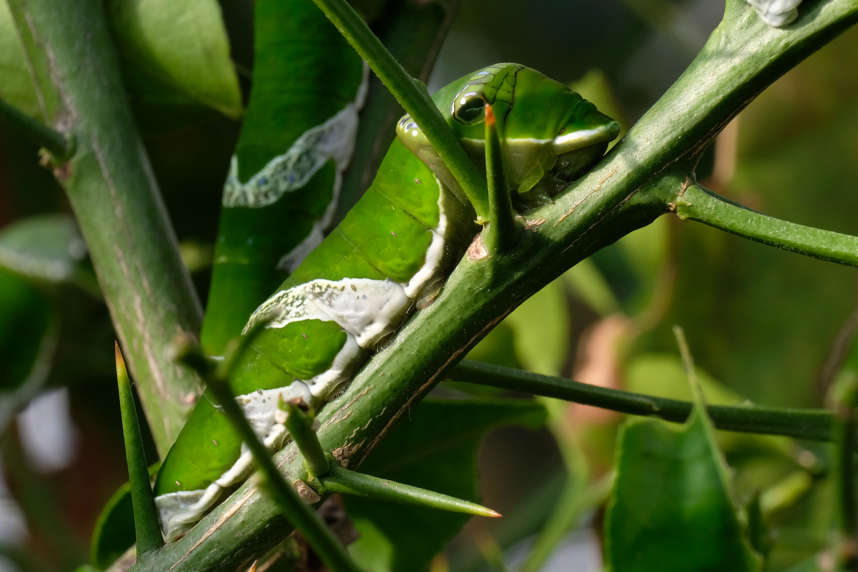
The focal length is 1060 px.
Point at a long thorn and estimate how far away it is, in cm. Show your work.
Pixel: (137, 466)
Edge pixels: (117, 343), (151, 549)
Size in the image = √((151 − 117)² + (549 − 343)²) = 209 px
Real size ≈ 1.5 cm
Depth = focal length × real size / size in the image = 1060 × 1.5 / 209 = 7.6 cm
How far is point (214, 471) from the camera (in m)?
0.09
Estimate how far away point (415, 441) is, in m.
0.10
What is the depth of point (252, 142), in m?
0.11
